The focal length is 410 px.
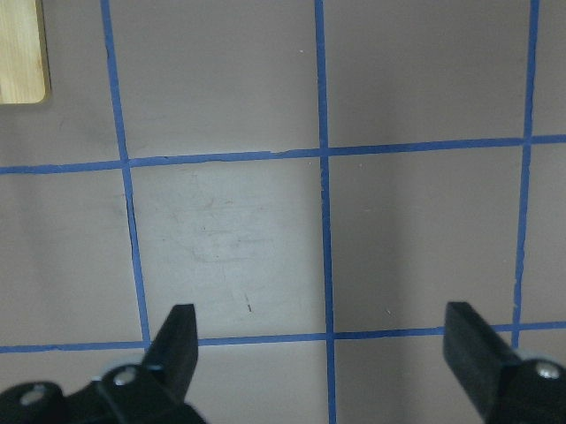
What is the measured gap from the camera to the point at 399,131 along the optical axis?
19.22 inches

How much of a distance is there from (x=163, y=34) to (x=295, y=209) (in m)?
0.251

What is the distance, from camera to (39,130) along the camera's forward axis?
1.574 ft

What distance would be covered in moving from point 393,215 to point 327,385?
9.18 inches

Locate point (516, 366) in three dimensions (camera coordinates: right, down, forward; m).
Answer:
(0.060, 0.039, 0.105)

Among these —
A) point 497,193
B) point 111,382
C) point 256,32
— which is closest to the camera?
point 111,382

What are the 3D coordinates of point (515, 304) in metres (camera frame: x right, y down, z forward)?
(0.286, 0.113, 0.511)

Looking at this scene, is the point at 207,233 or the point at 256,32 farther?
the point at 207,233

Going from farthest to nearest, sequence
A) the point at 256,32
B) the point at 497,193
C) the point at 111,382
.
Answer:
the point at 497,193 > the point at 256,32 > the point at 111,382

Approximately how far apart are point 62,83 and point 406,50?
0.399 meters

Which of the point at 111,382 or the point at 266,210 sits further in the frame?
the point at 266,210

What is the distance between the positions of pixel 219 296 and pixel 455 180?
321 mm

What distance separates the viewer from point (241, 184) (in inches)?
19.37

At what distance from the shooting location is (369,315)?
0.513 metres

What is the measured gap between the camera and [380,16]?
18.55 inches

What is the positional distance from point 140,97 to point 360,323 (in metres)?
0.380

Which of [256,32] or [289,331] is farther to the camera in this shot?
[289,331]

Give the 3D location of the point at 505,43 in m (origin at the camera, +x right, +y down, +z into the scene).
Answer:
(0.257, -0.198, 0.477)

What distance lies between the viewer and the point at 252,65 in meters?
0.468

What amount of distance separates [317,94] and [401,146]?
11.6cm

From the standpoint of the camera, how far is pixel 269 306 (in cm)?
51.2

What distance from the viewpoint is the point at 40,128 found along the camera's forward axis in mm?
479

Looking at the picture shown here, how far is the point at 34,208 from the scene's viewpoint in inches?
19.50
